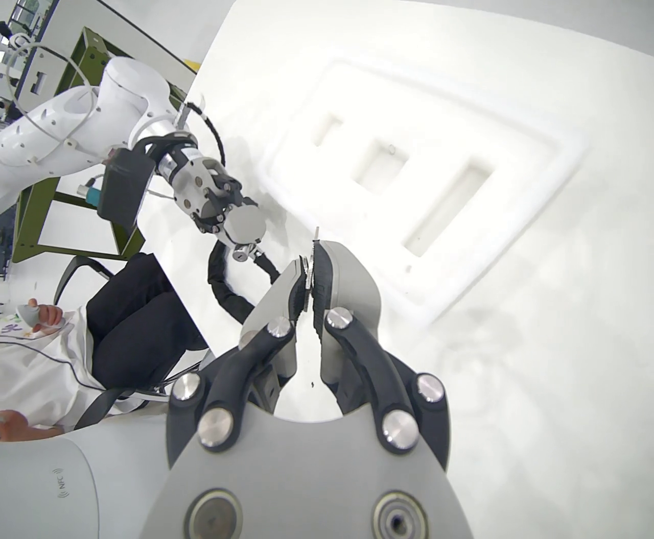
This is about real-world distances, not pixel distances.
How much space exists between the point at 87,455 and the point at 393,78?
0.631 meters

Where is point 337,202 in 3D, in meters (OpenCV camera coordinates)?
(0.023, -0.068, 0.283)

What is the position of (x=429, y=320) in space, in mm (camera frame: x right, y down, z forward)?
(99, 52, 212)

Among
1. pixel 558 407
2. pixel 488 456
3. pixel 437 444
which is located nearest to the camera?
pixel 437 444

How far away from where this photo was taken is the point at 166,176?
0.294 metres

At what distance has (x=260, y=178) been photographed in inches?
13.45

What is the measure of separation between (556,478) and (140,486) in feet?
1.681

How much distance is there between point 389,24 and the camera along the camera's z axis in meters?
0.294

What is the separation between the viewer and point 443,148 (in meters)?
0.226

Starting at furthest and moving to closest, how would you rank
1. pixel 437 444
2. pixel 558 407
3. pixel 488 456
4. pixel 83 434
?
pixel 83 434
pixel 488 456
pixel 558 407
pixel 437 444

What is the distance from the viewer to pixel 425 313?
21.4cm

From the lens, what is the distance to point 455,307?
0.237 m

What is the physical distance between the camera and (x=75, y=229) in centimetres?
89.1

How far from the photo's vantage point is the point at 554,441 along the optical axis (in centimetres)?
18.5

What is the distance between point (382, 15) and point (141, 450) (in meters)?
0.744

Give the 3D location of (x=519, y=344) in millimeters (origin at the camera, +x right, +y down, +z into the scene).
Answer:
(183, 74, 207)

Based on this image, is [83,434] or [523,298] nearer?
[523,298]

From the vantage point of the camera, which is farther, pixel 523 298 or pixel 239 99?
pixel 239 99

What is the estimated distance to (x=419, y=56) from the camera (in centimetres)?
27.1

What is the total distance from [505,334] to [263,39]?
0.581m

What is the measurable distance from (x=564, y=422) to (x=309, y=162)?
1.207ft

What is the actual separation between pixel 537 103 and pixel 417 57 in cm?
14.5

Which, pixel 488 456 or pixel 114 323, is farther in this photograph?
pixel 114 323
